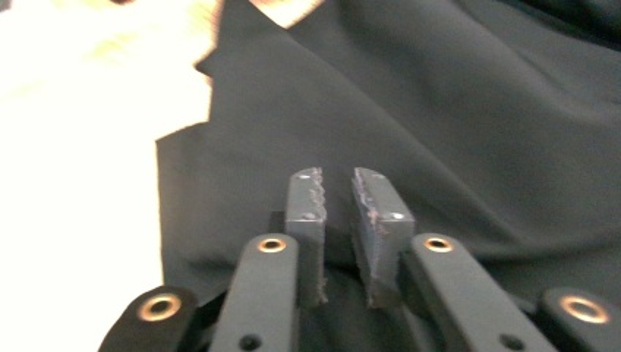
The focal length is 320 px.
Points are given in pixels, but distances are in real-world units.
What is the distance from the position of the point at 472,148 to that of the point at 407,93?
47 mm

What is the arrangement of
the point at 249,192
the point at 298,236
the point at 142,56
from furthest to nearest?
the point at 142,56, the point at 249,192, the point at 298,236

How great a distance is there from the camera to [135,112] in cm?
20.4

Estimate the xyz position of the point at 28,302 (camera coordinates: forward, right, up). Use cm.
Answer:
(14.8, -13.1, -5.9)

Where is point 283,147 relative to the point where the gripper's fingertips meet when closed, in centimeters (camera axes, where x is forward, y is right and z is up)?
(5.9, -2.3, 2.2)

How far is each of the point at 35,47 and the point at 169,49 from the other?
5.37 inches

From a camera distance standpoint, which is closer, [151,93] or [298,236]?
[298,236]

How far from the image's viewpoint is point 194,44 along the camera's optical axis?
0.746 feet

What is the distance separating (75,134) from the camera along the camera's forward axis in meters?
0.205

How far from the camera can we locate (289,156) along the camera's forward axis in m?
0.169

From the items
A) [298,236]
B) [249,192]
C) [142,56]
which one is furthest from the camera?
[142,56]

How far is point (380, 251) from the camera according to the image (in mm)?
75

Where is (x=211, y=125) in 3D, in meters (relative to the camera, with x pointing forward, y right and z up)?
(0.179, -0.055, 0.028)

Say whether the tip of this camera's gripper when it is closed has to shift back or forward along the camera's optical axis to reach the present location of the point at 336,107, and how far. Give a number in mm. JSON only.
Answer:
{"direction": "forward", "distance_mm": 63}

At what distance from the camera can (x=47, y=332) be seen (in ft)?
0.455

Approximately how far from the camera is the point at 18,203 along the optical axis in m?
0.183

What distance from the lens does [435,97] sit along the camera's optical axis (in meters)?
0.176

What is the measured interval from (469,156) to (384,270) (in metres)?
0.114

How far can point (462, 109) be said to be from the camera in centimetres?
17.1

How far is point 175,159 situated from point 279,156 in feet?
0.189

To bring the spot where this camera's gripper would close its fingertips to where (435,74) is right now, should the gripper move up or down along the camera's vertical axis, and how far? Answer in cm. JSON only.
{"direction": "up", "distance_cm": 6.3}

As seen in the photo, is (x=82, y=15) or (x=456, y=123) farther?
(x=82, y=15)

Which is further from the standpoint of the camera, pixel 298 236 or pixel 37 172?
pixel 37 172

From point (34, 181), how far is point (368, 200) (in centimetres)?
21.0

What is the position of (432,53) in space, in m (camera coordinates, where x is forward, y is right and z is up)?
(0.180, 0.070, 0.069)

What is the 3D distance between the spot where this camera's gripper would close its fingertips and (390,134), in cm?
7.0
